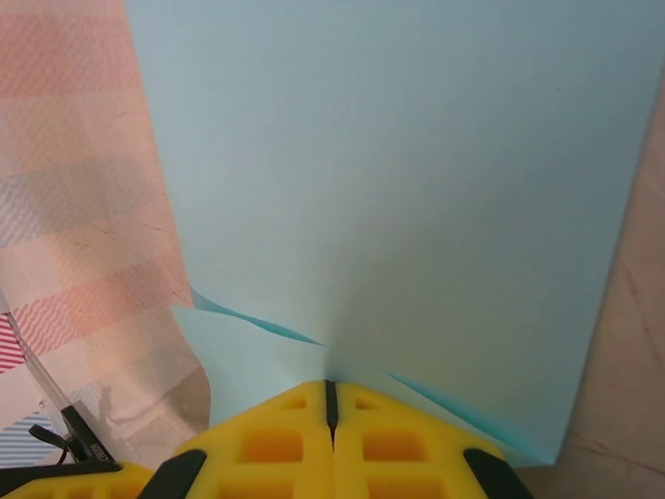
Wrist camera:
Input: How much distance separates the camera from the spot at (363, 220) (inches)? No need to be exact. Leave out the unit.
Output: 3
Input: Looking at this photo, what's the depth of the spot at (266, 412) (inches)? No need to be exact. Leave out the unit.
Output: 3
Input: Which of these is closer to the viewer: the spot at (22, 325) or the spot at (175, 416)?
Output: spot at (175, 416)
Input: Is the spot at (638, 168) less than 0.9 in out from the lens?
Output: No.
